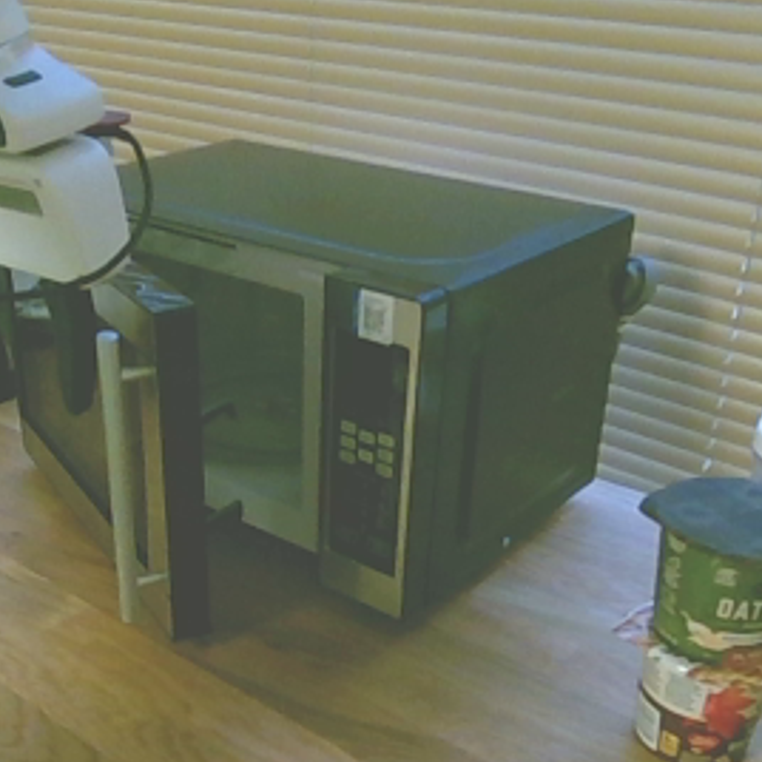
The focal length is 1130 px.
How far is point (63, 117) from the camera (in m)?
0.594
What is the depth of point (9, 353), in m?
0.773
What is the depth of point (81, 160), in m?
0.606
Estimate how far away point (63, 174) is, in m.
0.599
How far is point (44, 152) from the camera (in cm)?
60.0
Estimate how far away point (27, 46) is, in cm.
62.0
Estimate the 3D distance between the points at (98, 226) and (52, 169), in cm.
3.9
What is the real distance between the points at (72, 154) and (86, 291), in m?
0.092
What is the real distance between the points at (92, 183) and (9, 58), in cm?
8.0
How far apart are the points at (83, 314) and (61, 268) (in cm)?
4.9
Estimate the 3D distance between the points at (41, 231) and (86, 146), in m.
0.054
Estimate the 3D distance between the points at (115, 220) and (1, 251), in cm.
8.4
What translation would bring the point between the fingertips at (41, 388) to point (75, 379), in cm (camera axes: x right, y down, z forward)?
3.1, 0.1, -4.9
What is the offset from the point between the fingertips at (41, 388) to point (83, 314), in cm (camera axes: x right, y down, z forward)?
4.0, -3.6, -6.9
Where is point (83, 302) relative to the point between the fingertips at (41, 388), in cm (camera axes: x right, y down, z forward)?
4.1, -4.2, -7.3
